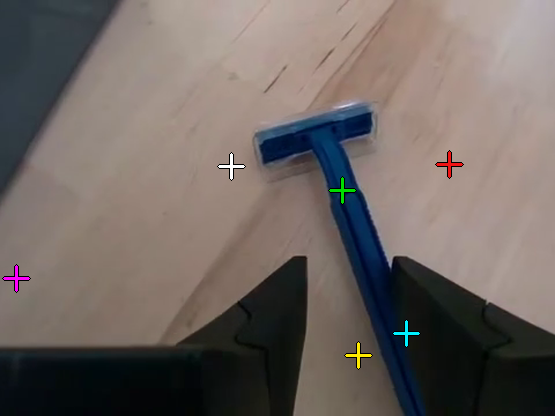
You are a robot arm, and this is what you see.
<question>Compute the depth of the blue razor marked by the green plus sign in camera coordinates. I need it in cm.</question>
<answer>10.2 centimetres from the camera.</answer>
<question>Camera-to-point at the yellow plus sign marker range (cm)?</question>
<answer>It's roughly 10.2 centimetres from the lens.</answer>
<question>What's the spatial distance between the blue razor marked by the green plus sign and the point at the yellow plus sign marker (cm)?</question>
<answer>It's about 4.6 centimetres.</answer>
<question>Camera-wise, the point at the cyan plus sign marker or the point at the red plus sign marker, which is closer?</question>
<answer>The point at the cyan plus sign marker is closest.</answer>
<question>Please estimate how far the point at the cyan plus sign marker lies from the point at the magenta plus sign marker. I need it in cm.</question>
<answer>My estimate is 10.7 centimetres.</answer>
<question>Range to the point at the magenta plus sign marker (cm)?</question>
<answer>About 11.1 centimetres.</answer>
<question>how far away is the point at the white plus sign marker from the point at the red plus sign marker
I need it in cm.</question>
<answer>Looks like 7.2 centimetres.</answer>
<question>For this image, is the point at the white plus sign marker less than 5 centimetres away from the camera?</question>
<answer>Nope.</answer>
